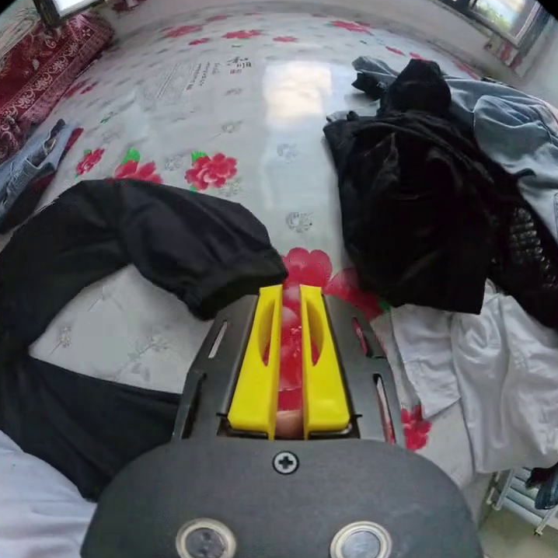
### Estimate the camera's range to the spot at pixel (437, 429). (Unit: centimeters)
20.6

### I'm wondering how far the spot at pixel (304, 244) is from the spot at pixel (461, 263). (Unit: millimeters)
187

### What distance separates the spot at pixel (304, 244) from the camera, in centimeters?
26.9

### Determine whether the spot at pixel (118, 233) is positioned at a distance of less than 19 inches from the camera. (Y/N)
Y

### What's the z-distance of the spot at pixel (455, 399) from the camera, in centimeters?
21.2

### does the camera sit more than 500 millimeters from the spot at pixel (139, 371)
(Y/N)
N

